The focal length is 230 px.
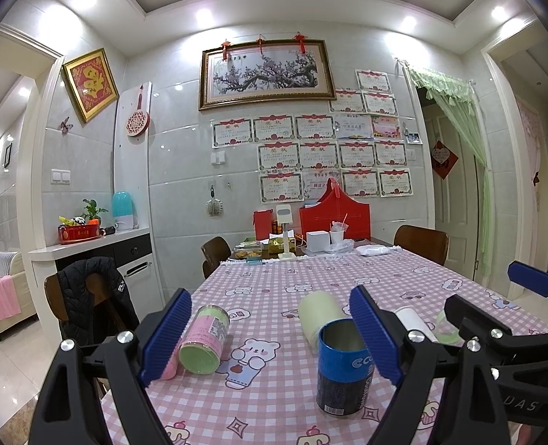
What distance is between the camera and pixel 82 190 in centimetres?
110.5

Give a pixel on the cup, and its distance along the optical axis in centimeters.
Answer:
(414,322), 26.9 centimeters

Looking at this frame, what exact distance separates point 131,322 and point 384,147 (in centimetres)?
187.6

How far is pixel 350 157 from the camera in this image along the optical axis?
1.430 m

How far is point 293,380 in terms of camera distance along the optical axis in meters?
0.266

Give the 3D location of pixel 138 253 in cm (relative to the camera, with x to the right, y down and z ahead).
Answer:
(-91.2, 20.3, 132.2)

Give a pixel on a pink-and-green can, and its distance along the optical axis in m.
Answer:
(204,344), 0.277 m

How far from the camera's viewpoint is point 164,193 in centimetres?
148.8

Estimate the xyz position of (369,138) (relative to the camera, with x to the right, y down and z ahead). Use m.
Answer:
(0.672, -0.591, 1.412)

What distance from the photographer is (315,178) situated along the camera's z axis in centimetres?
145.0

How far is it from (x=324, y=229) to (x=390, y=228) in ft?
1.855

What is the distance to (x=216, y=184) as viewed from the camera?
147.3 centimetres

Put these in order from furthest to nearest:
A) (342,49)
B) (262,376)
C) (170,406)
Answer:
(342,49) > (262,376) > (170,406)

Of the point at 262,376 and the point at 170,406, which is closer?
the point at 170,406

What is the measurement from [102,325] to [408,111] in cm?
240.3

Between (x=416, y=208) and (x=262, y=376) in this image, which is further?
(x=416, y=208)

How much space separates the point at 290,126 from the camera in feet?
4.677

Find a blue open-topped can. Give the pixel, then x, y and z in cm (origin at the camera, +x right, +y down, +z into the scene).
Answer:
(343, 368), at (6.7, 13.9, 17.7)

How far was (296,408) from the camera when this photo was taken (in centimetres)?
21.0

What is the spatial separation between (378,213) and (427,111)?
163.2 centimetres
